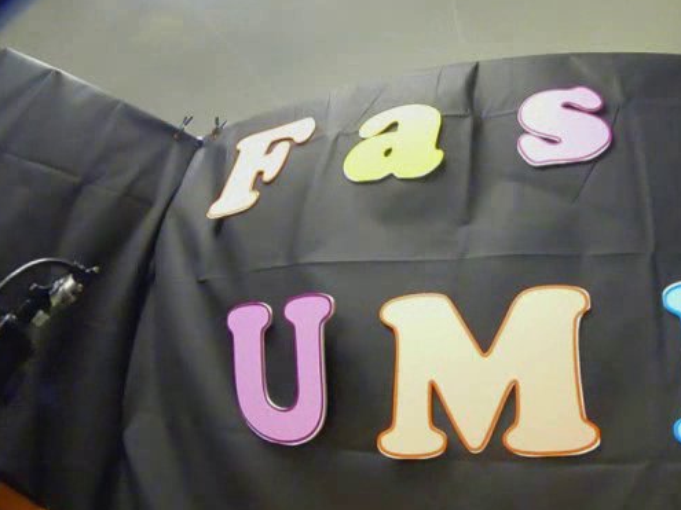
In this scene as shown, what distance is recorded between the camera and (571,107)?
0.850 m

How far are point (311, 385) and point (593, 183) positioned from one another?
69.2 centimetres

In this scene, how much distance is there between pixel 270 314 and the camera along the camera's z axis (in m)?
0.942

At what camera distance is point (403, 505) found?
0.646 meters

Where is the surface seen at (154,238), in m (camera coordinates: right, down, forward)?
(-0.584, -0.092, 1.288)

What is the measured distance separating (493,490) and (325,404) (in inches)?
13.95

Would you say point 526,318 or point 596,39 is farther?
point 596,39

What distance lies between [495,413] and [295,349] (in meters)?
0.420

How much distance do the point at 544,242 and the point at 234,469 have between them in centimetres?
83.5

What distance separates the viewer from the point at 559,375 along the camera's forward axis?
60.3 centimetres

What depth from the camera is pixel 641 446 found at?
48.4 centimetres

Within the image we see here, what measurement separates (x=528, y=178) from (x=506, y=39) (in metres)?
1.935

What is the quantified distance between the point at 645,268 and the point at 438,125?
601 mm

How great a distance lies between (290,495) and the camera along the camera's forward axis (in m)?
0.773

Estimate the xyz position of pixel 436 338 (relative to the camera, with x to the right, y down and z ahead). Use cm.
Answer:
(16.5, 16.3, 73.3)

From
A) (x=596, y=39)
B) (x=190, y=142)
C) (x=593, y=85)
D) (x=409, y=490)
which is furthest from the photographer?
(x=596, y=39)

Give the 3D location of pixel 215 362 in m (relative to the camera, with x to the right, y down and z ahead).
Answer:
(-0.305, 0.255, 0.987)

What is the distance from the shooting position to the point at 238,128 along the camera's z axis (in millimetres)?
1462

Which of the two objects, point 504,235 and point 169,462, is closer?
point 504,235

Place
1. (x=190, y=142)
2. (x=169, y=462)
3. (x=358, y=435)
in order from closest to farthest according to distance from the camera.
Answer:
1. (x=358, y=435)
2. (x=169, y=462)
3. (x=190, y=142)

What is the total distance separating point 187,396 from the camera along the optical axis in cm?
99.8

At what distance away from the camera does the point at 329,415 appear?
77.8 cm

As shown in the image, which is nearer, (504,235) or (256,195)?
(504,235)
